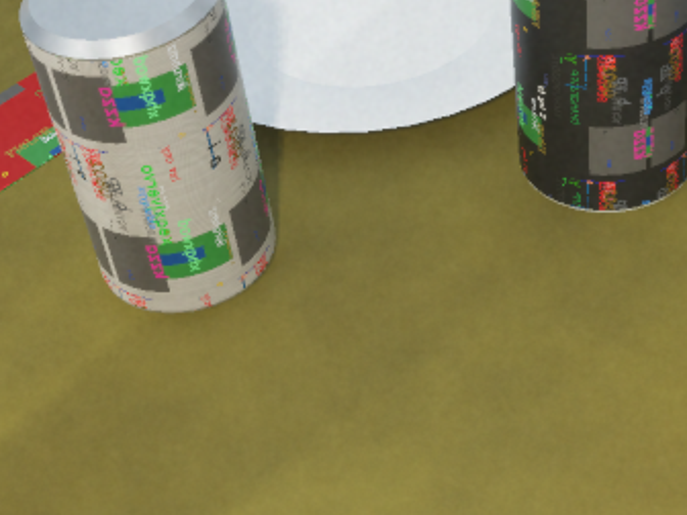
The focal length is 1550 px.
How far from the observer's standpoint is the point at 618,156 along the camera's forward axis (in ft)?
1.787

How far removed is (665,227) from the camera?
0.560 metres

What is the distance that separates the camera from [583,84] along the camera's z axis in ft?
1.722

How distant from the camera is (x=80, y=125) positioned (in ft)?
1.638

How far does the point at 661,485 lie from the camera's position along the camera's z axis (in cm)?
48.0

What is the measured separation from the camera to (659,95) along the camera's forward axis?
0.530m

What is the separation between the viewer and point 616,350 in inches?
20.53

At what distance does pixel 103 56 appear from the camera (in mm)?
475

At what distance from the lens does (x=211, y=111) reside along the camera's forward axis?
504mm
